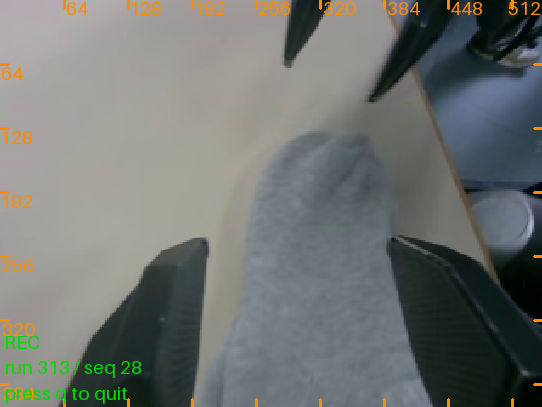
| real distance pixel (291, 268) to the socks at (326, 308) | 2.6cm |
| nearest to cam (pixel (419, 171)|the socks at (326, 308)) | the socks at (326, 308) |
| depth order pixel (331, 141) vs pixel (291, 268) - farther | pixel (331, 141) |
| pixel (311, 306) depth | 19.2cm |
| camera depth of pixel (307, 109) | 26.7cm |
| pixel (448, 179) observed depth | 26.3cm |
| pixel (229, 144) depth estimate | 23.9cm |
